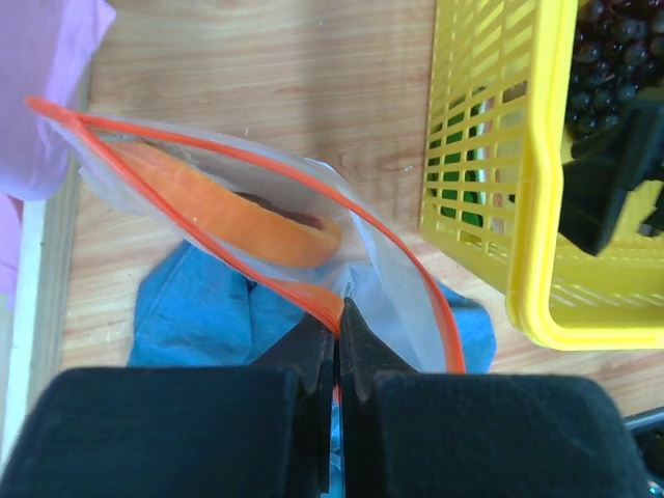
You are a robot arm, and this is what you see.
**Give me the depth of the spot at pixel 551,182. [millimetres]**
187

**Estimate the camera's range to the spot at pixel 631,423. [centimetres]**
51.5

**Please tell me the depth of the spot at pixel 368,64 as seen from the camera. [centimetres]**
40.0

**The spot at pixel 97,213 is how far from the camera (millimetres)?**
372

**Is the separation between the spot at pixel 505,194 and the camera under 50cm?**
Yes.

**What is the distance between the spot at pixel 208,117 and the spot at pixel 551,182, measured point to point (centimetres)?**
30.8

